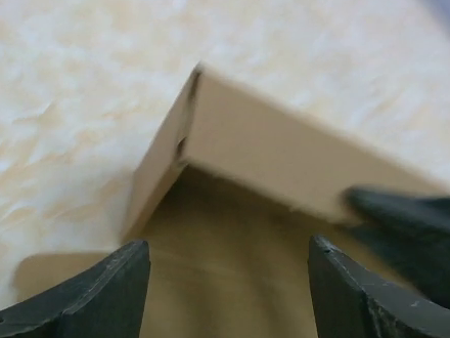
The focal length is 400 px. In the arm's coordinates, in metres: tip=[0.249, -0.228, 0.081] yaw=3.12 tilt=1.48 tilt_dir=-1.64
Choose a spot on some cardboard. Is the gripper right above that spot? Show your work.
Cardboard: pixel (237, 179)
Where the gripper would land: (165, 306)
Gap right in the picture ~ -0.003 m
Gap up in the picture ~ 0.021 m
Picture right, in the arm's axes = (cos(yaw), sin(yaw)) = (cos(3.12), sin(3.12)) = (-1.000, 0.022)
Picture up, in the arm's axes = (-sin(yaw), cos(yaw)) = (-0.022, -1.000)
Move = gap right * picture right + gap up * picture up = -0.003 * (-1.000, 0.022) + 0.021 * (-0.022, -1.000) = (0.003, -0.021) m
Goal = tip + move = (0.249, -0.228) + (0.003, -0.021) = (0.252, -0.249) m
Length of the move = sqrt(0.003**2 + (-0.021)**2) = 0.021 m
Lined up (within 0.02 m)? 0.021 >= 0.02, so no
